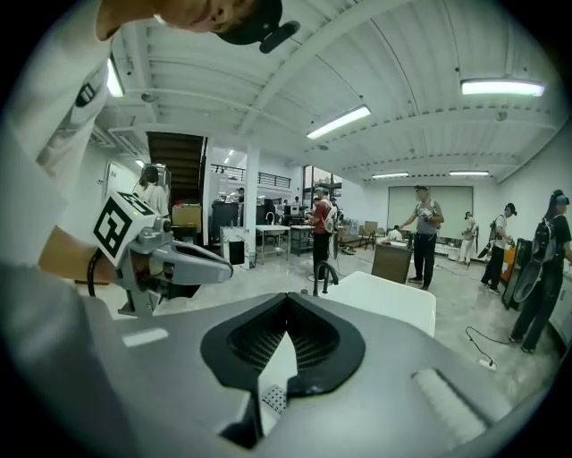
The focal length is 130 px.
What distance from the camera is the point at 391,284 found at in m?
0.927

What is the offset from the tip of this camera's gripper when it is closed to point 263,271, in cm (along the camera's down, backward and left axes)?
(79.8, -233.2, 46.0)

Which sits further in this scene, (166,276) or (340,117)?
(340,117)

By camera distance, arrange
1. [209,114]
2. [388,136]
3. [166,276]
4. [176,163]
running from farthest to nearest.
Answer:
1. [176,163]
2. [388,136]
3. [209,114]
4. [166,276]

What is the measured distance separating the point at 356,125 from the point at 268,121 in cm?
164.4

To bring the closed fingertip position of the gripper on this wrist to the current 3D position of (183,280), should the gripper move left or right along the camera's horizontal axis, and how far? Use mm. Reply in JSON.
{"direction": "left", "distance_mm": 111}

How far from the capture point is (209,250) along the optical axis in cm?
246.5

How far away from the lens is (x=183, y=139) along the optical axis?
223.3cm

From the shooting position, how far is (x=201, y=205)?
8.569 ft

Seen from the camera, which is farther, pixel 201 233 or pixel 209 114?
pixel 201 233

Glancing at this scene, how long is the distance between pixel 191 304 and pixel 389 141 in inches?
177.27

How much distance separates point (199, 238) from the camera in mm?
2486

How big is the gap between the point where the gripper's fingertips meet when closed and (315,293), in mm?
792

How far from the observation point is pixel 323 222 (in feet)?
6.613

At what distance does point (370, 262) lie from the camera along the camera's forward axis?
121.85 inches

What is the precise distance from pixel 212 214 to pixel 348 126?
326.3 cm

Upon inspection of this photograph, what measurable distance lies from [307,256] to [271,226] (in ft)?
4.062

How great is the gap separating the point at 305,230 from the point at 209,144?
3056 mm

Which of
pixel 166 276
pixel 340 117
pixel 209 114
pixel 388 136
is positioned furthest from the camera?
pixel 388 136

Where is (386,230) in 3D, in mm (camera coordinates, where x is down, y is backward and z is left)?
(163, -4526, -3773)

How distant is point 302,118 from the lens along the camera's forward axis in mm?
2044

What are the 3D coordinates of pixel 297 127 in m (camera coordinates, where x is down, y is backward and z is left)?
(-1.881, -2.245, -0.172)

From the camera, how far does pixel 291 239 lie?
3.696m

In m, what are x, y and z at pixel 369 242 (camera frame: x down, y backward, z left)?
(0.657, -4.811, -3.184)

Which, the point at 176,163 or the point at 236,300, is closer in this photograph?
the point at 236,300

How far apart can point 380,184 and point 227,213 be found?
5.276m

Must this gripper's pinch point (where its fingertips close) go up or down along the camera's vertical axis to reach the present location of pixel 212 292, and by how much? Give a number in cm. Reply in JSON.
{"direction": "down", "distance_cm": 87.0}
